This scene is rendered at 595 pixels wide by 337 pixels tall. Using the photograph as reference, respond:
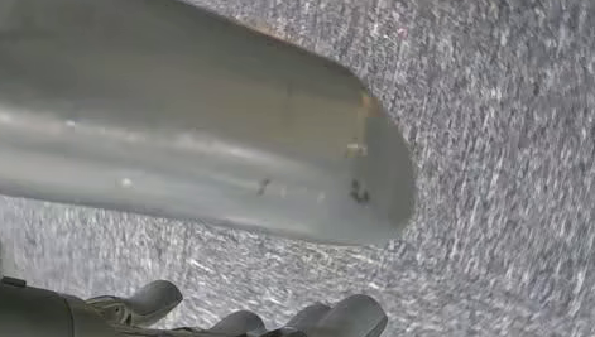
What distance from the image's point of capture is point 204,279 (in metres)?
0.85

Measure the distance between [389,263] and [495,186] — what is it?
0.495 ft

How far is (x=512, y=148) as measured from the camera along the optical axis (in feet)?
1.88

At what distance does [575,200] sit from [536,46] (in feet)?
0.50

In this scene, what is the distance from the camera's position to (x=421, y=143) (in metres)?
0.63

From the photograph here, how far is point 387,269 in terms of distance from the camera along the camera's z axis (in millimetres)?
660

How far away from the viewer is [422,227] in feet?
2.07

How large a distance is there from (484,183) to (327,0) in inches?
11.16

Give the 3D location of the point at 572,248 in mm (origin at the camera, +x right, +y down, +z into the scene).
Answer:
(261, 77, 547)

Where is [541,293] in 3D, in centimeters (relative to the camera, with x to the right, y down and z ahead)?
(24.2, 12.6, 56.5)

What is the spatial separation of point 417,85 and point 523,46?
0.11m

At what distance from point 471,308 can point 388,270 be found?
0.10 m

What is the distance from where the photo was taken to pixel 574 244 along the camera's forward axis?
21.54 inches

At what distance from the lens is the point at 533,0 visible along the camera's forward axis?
21.78 inches

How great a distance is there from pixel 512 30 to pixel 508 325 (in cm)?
29.8

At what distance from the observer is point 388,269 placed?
2.160 ft

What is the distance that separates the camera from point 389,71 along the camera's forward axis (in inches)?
25.30

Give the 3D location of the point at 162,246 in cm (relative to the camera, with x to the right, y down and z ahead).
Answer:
(-23.1, 13.3, 90.2)
